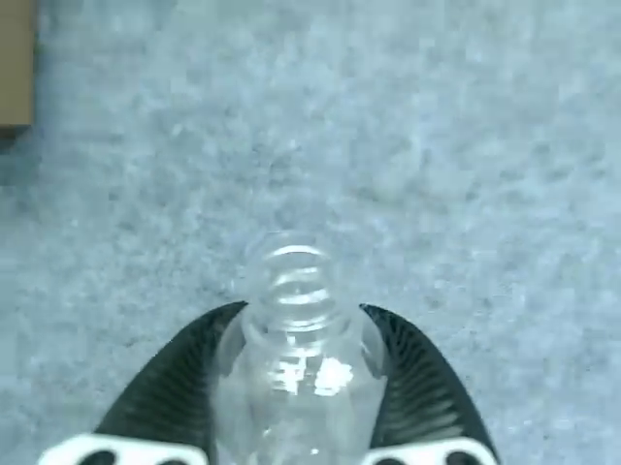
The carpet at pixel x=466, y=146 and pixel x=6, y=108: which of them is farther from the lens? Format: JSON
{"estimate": "carpet at pixel x=466, y=146"}
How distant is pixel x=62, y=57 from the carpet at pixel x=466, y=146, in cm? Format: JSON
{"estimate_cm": 13.3}
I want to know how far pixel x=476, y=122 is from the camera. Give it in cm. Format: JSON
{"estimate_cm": 14.9}
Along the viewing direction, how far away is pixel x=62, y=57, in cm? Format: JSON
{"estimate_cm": 13.5}
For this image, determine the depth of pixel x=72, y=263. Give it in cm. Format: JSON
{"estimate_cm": 15.3}
